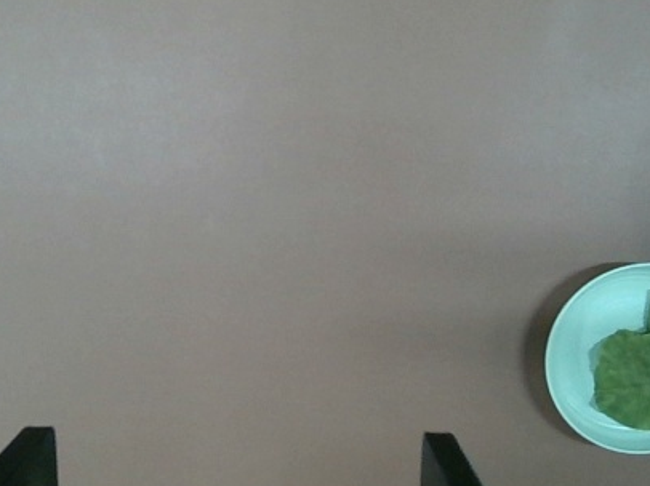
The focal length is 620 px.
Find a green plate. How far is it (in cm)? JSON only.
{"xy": [578, 326], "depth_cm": 63.7}
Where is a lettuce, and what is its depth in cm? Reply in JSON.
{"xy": [642, 371], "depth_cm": 62.9}
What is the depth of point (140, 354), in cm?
66.1
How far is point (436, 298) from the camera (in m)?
0.647
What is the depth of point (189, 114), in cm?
63.6
